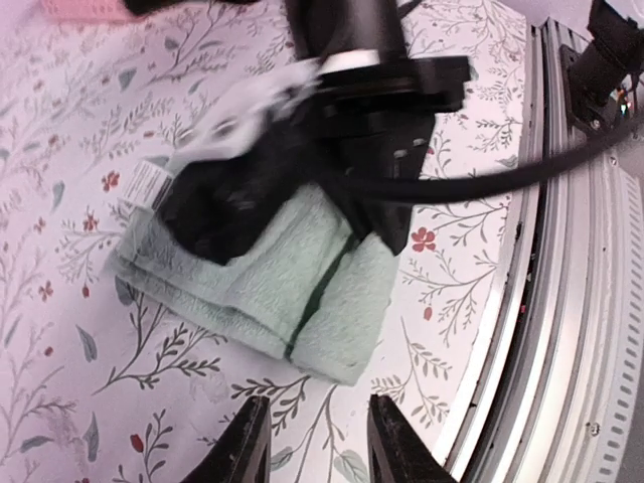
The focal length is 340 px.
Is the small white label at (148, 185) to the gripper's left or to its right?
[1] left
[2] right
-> [1]
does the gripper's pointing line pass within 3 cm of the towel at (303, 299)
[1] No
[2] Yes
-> [2]
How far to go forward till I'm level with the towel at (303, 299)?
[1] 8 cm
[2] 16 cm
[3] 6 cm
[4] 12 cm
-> [1]
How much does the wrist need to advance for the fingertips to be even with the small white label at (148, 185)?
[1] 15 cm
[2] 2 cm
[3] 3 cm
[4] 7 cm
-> [1]
